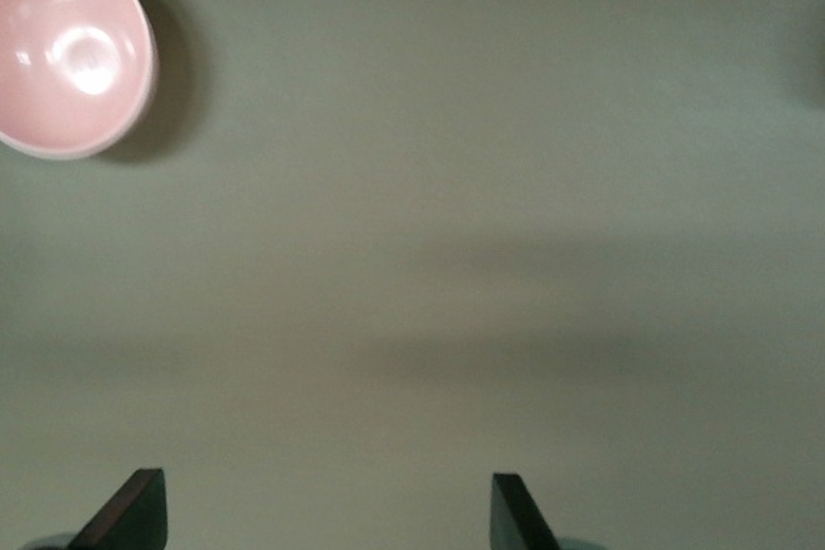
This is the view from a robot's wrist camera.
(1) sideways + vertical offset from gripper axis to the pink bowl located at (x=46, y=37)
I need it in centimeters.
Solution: 21.8 to the left; 20.8 up
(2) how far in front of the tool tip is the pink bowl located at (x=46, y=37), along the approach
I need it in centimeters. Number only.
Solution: 25.6
